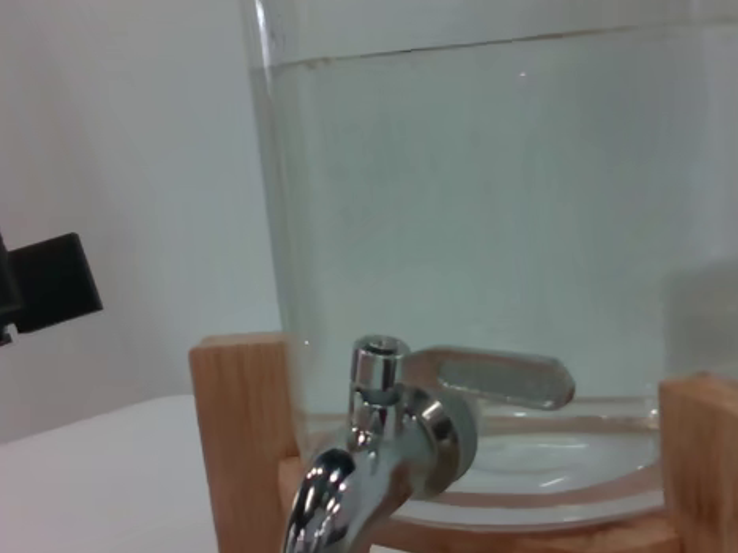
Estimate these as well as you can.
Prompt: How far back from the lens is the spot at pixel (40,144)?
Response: 858 millimetres.

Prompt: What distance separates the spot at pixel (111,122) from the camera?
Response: 765 millimetres.

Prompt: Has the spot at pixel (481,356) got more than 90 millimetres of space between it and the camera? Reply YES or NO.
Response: YES.

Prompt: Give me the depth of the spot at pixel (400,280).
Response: 268 millimetres.

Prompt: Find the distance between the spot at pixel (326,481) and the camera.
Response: 228 millimetres.

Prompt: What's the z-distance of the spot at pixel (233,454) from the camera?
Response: 327 millimetres.

